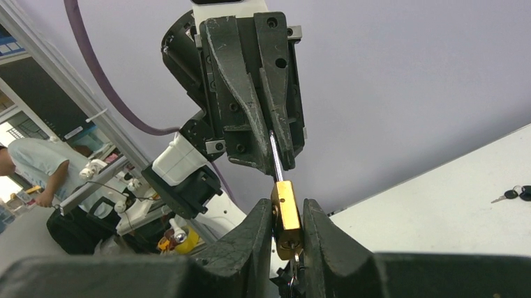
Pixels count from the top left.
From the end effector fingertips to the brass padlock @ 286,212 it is 1.8 cm.
